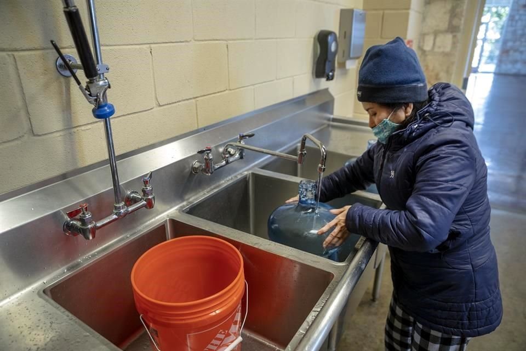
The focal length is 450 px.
closest between the metal pipe at (113,161) and the blue water jug at (303,223): the metal pipe
the black flexible hose camera depth: 1.2 meters
measured depth of the soap dispenser at (326,55): 2.9 meters
depth reading for the dark blue beanie hat: 1.5 meters
estimated depth of the paper towel dispenser at (351,34): 3.1 meters
line length the dark blue beanie hat at (391,74) to the paper towel dispenser at (351,34): 1.7 meters
greater camera distance (the point at (406,176), the point at (258,30)): the point at (258,30)
